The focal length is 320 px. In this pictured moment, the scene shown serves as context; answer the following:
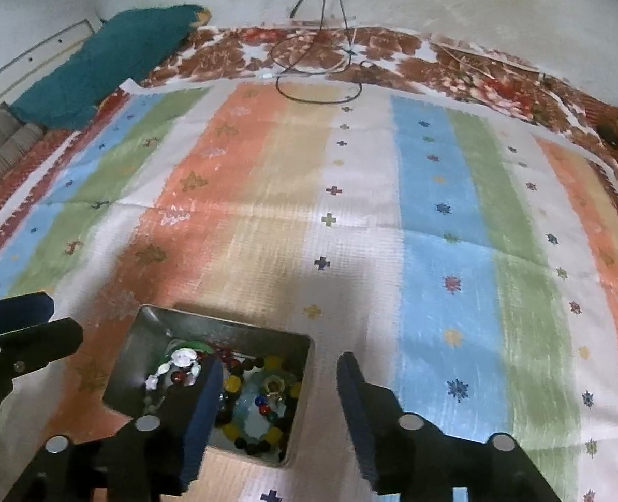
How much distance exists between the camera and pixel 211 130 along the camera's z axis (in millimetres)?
495

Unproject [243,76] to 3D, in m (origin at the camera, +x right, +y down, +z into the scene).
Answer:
(-0.143, -0.411, 0.651)

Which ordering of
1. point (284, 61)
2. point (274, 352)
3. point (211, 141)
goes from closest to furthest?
point (274, 352), point (211, 141), point (284, 61)

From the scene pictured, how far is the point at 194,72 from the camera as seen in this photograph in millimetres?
694

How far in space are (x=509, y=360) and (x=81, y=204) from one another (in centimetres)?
59.3

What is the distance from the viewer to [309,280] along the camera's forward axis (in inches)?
12.41

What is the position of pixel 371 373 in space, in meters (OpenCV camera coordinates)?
(0.054, 0.102, 0.251)

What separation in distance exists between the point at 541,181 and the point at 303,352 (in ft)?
1.70

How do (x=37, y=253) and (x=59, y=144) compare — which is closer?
(x=37, y=253)

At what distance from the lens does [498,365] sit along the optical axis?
0.830 ft

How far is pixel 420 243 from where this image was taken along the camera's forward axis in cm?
34.0

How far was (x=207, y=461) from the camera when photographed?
0.657 ft

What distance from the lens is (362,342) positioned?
0.27m

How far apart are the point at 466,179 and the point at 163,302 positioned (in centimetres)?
43.1

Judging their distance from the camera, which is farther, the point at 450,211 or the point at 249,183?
the point at 249,183

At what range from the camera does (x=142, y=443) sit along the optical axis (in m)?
0.06

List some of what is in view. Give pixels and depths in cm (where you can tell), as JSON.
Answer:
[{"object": "tin", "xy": [131, 357], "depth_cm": 20.9}, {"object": "white bead bracelet", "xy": [180, 360]}]

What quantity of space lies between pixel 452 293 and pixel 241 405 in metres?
0.23
